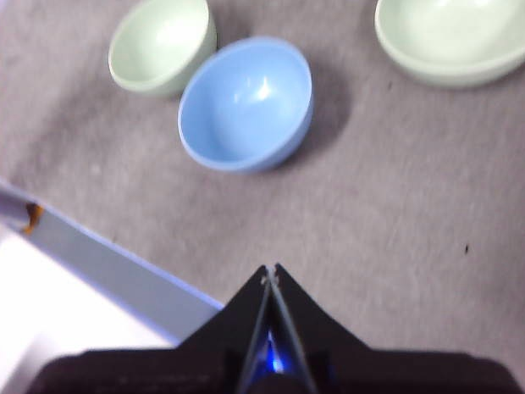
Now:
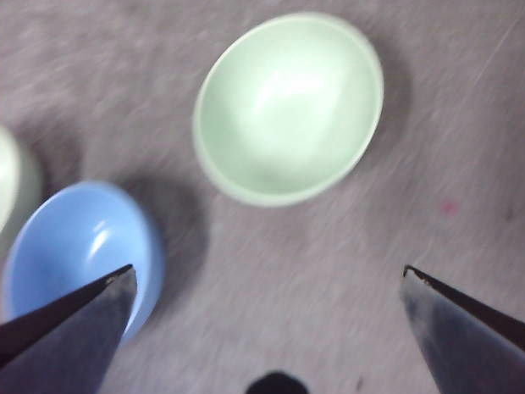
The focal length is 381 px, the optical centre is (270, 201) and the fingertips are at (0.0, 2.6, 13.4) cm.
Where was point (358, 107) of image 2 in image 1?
out of view
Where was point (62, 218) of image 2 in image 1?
[236, 68]
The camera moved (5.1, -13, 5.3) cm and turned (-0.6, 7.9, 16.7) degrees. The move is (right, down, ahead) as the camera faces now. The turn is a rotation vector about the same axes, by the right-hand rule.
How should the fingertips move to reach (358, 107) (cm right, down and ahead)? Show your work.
In image 1: out of view, so can't triangulate
Estimated depth ≈ 27.9 cm
Right of the camera = (x − centre x) × depth / focal length = (358 − 270) × 27.9 / 381 = 6.4 cm
Down from the camera = (y − centre y) × depth / focal length = (107 − 201) × 27.9 / 381 = -6.9 cm
From the fingertips = (right, down, depth) − fingertips = (6.4, -6.9, 27.9) − (0.0, 2.6, 13.4) = (6.4, -9.5, 14.5) cm
Between the fingers? no
